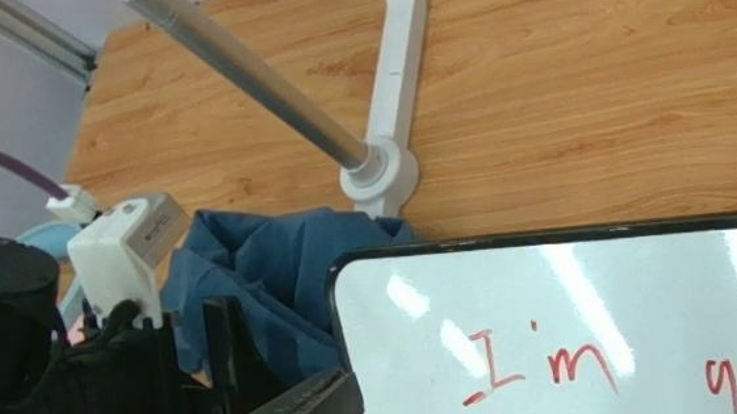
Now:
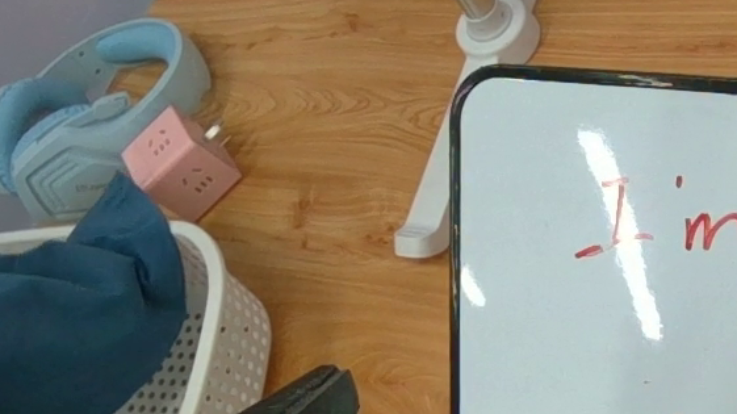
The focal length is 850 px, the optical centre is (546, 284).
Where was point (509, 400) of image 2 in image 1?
out of view
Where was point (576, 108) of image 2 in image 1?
[428, 276]
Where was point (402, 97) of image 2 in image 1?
hidden
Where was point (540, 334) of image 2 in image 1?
out of view
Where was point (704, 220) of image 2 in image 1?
[564, 354]
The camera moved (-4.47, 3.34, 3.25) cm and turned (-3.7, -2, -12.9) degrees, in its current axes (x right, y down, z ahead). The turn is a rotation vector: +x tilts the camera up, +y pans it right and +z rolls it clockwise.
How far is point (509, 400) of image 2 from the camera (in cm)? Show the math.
Same point in image 1: out of view, so can't triangulate
Depth ≈ 39.5 cm
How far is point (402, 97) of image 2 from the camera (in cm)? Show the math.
Same point in image 1: hidden, so can't triangulate
Depth ≈ 66.7 cm
